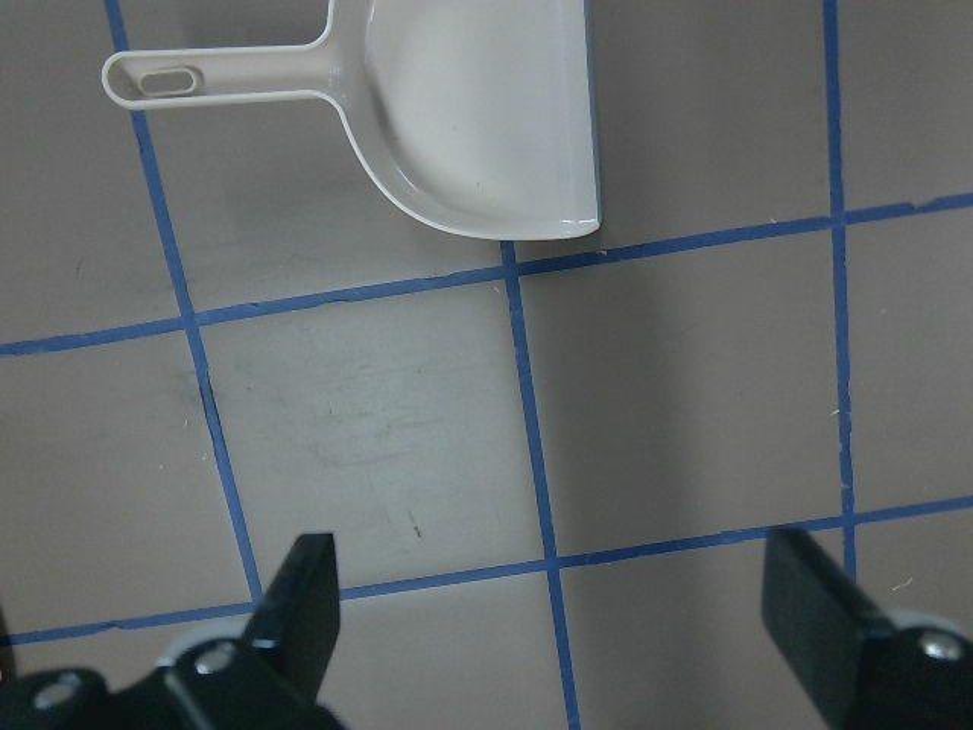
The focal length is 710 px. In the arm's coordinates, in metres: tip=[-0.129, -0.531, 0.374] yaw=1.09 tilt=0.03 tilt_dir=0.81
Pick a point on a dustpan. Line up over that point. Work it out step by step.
Dustpan: at (473, 122)
Going straight down, the gripper lands at: (511, 308)
Gap right in the picture ≈ -0.025 m
Gap up in the picture ≈ 0.129 m
Picture right, in the arm's axes = (cos(yaw), sin(yaw)) = (cos(1.09), sin(1.09)) = (0.462, 0.887)
Picture up, in the arm's axes = (-sin(yaw), cos(yaw)) = (-0.887, 0.462)
Move = gap right · picture right + gap up · picture up = -0.025 · (0.462, 0.887) + 0.129 · (-0.887, 0.462) = (-0.126, 0.037) m
Goal = tip + move = (-0.129, -0.531) + (-0.126, 0.037) = (-0.255, -0.494) m
Length of the move = √((-0.126)² + 0.037²) = 0.131 m
Lined up before moving (within 0.02 m)? 0.131 ≥ 0.02, so no
